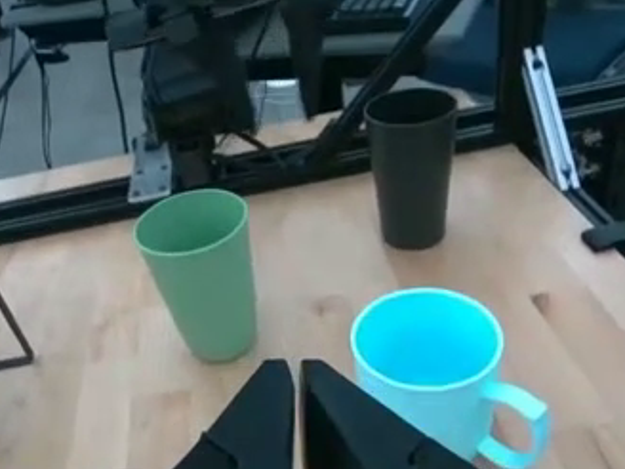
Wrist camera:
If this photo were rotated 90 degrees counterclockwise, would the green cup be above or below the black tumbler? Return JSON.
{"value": "below"}
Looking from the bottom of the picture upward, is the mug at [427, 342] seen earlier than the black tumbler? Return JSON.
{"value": "yes"}
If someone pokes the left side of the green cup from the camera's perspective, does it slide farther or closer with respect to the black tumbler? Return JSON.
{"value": "closer"}
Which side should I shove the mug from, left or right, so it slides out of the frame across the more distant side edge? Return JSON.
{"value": "right"}
